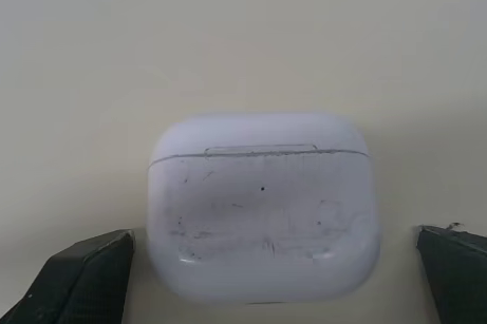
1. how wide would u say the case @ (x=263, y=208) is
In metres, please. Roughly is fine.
A gripper closing on the case @ (x=263, y=208) needs an opening of about 0.05 metres.
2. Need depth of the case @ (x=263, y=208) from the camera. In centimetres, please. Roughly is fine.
The distance from the camera to the case @ (x=263, y=208) is 9 centimetres.
